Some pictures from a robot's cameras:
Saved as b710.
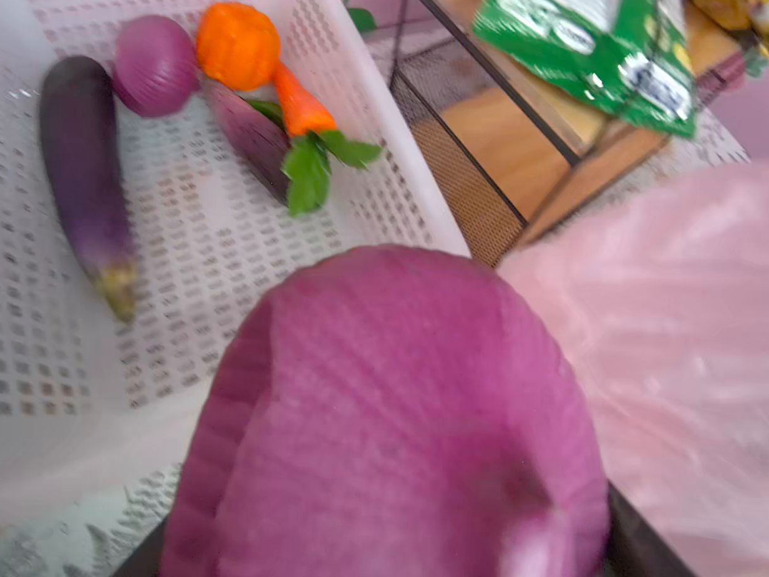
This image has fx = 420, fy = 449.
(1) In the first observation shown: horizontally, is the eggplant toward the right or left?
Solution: Left
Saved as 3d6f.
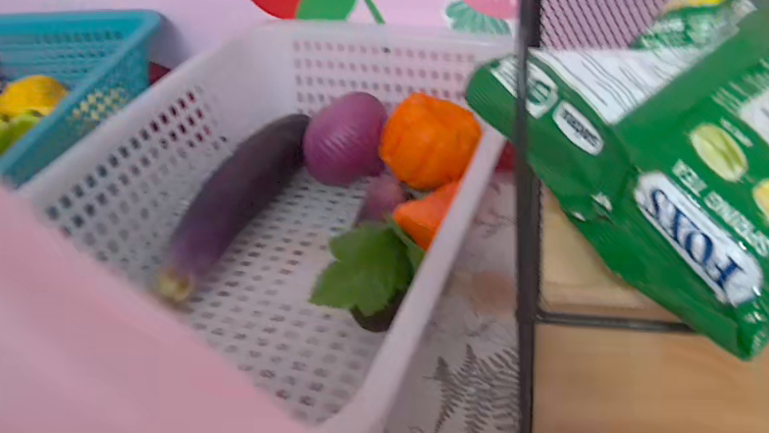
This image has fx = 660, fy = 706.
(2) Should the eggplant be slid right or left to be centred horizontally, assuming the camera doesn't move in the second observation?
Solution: Right
